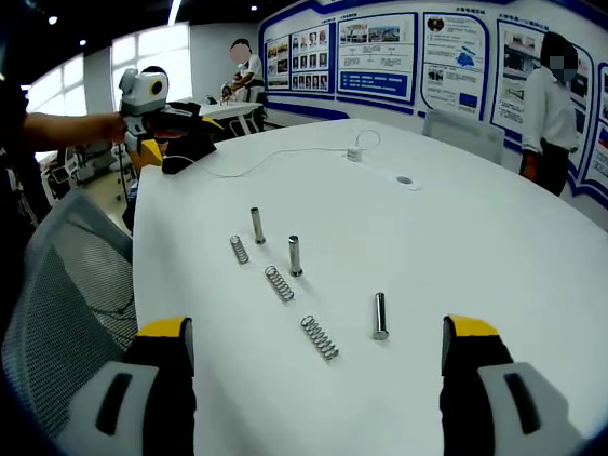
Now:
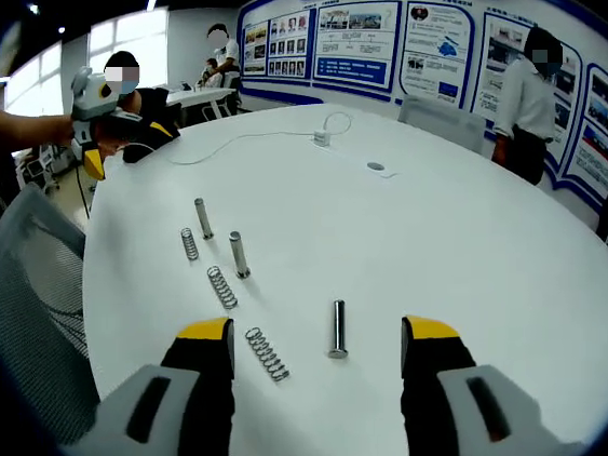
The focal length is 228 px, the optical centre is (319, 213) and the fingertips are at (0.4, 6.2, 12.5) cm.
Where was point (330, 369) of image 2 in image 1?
[374, 348]
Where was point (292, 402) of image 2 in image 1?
[341, 377]
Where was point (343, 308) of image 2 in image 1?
[383, 299]
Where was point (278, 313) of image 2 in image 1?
[328, 304]
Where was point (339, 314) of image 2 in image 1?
[380, 304]
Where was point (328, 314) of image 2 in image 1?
[371, 305]
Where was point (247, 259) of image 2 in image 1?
[300, 260]
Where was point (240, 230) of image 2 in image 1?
[296, 235]
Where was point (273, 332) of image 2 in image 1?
[325, 319]
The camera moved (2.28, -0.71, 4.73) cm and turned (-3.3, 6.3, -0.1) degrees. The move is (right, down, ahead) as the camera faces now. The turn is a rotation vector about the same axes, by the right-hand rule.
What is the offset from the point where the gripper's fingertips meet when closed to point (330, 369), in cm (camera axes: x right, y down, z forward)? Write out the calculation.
In image 1: (374, 348)
Lens distortion: too large to triangulate
Depth ≈ 16.2 cm
Right of the camera ≈ 1.0 cm
Down from the camera ≈ 13.3 cm
From the fingertips = (right, down, depth) - fingertips = (1.0, 13.3, 16.2) - (0.4, 6.2, 12.5) = (0.6, 7.1, 3.7) cm
Is that point where the fingertips would close? no
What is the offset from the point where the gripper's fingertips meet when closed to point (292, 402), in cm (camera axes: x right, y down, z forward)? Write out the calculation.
In image 1: (341, 377)
Lens distortion: too large to triangulate
Depth ≈ 13.4 cm
Right of the camera ≈ -2.2 cm
Down from the camera ≈ 15.1 cm
From the fingertips = (right, down, depth) - fingertips = (-2.2, 15.1, 13.4) - (0.4, 6.2, 12.5) = (-2.6, 8.9, 0.9) cm
Is that point where the fingertips would close? no
